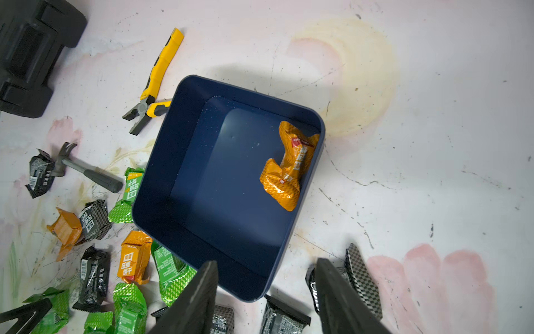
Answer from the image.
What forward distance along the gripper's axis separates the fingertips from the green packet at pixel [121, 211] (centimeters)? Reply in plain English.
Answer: The axial distance from the jaws to the green packet at pixel [121, 211] is 16 centimeters.
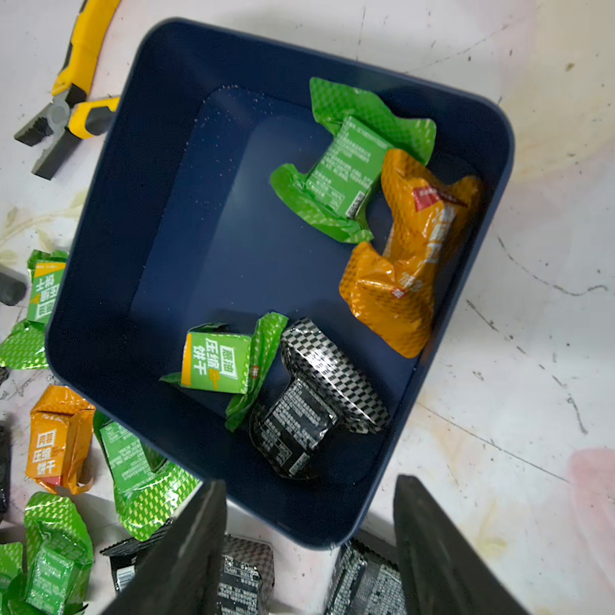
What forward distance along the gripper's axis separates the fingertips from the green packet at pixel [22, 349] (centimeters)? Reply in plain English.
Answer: The axial distance from the jaws to the green packet at pixel [22, 349] is 13 centimeters.
